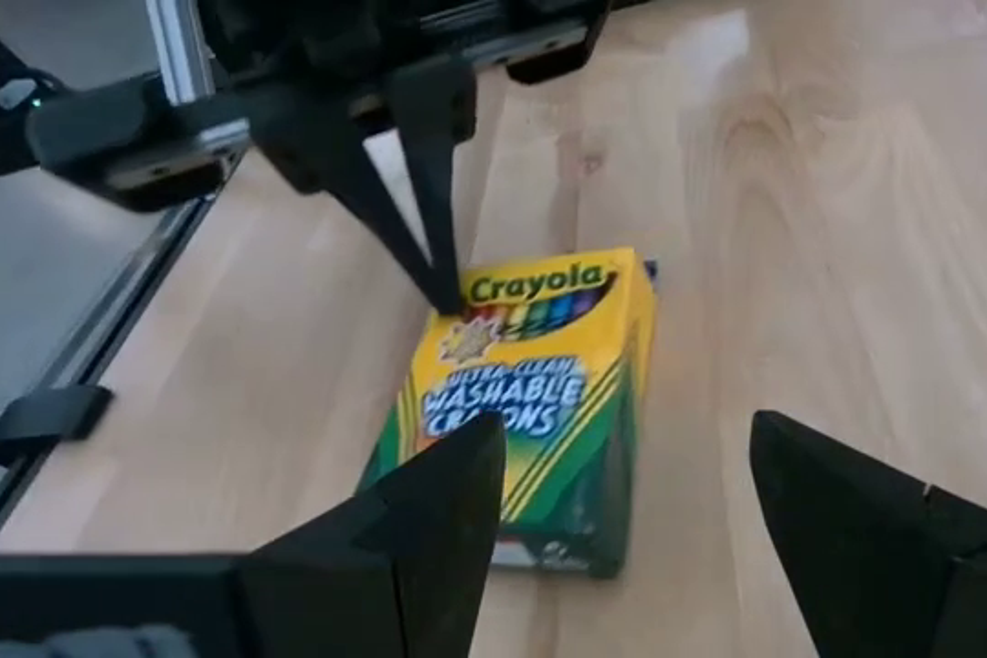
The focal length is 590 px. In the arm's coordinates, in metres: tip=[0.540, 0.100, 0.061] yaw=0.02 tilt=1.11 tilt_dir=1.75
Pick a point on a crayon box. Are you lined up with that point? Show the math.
Crayon box: pixel (540, 357)
Where the gripper would land if lowered straight down: (682, 559)
Gap right in the picture ≈ -0.034 m
Gap up in the picture ≈ 0.058 m
Picture right, in the arm's axes = (cos(yaw), sin(yaw)) = (cos(0.02), sin(0.02)) = (1.000, 0.020)
Picture up, in the arm's axes = (-sin(yaw), cos(yaw)) = (-0.020, 1.000)
Move = gap right * picture right + gap up * picture up = -0.034 * (1.000, 0.020) + 0.058 * (-0.020, 1.000) = (-0.035, 0.057) m
New position = tip + move = (0.540, 0.100) + (-0.035, 0.057) = (0.505, 0.157) m
Length of the move = sqrt((-0.035)^2 + 0.057^2) = 0.067 m
Lined up (within 0.02 m)? 0.067 >= 0.02, so no
